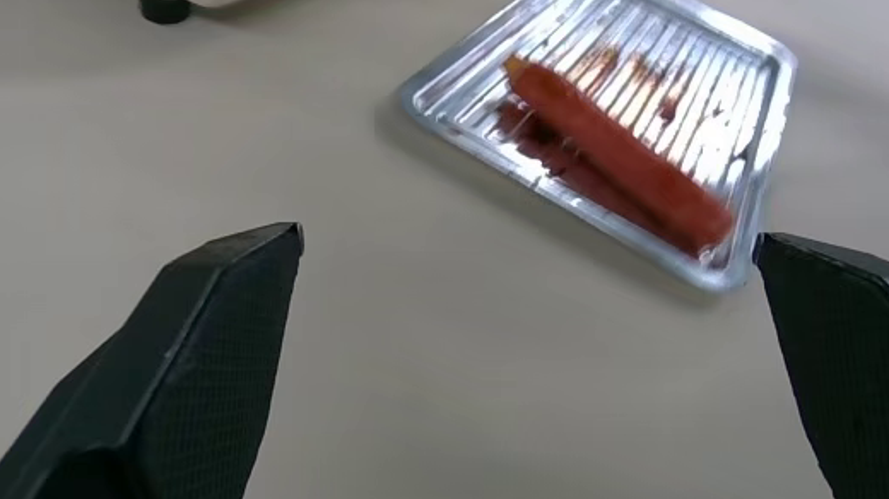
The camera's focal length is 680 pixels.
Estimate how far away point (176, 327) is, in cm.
6.6
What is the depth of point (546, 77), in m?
0.284
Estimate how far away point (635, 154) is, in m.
0.269
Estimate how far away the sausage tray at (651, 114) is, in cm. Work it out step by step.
Physical size ≈ 15.2 cm
Endpoints: (491, 20), (766, 182)
Size in pixels = √((766 - 491)² + (182 - 20)²) = 319 px
Distance = focal length · physical size / size in pixels = 680 · 15.2 / 319 = 32.4 cm
